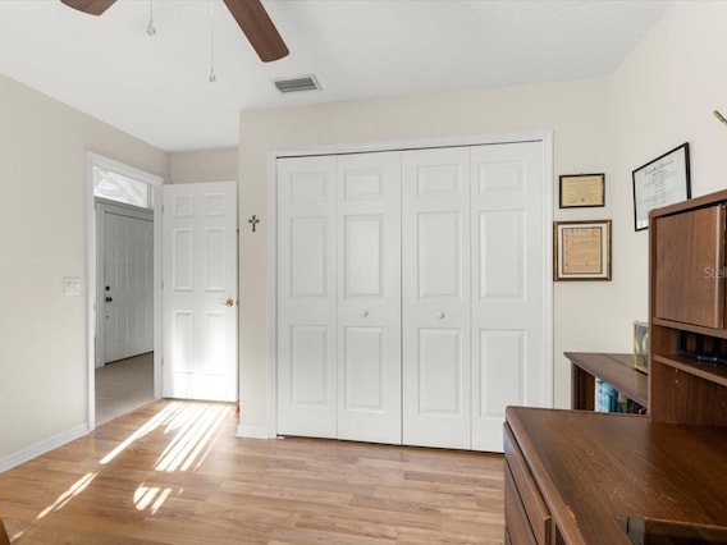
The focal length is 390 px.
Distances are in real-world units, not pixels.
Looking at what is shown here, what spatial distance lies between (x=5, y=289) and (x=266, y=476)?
2009 mm

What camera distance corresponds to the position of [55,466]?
8.02 ft

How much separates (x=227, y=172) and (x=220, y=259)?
914 millimetres

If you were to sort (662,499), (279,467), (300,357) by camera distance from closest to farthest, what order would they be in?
(662,499) → (279,467) → (300,357)

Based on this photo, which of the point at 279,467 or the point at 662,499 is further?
the point at 279,467

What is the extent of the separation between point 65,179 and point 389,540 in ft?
10.4

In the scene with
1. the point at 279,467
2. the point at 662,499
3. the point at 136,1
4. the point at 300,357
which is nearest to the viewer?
the point at 662,499

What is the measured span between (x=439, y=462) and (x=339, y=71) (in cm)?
256

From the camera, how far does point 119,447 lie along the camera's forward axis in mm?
2733

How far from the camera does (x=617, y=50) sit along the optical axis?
2208 millimetres

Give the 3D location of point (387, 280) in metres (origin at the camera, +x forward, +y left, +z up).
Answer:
(2.79, -0.17, -0.06)

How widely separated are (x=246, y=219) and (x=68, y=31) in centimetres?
142

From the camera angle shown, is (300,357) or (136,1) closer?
(136,1)

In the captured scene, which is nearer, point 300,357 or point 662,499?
point 662,499

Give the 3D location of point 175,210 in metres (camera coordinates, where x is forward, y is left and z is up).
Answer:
(3.78, 1.82, 0.60)

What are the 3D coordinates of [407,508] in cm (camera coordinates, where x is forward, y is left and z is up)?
(203, -23, -122)

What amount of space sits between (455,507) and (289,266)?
1.85m

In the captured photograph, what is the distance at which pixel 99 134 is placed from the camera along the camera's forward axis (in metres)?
3.14

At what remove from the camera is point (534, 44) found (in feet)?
7.04

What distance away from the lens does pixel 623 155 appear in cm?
233

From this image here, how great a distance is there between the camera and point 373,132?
2796mm

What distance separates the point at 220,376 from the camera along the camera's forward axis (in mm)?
3711

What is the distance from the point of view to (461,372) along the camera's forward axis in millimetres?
2685
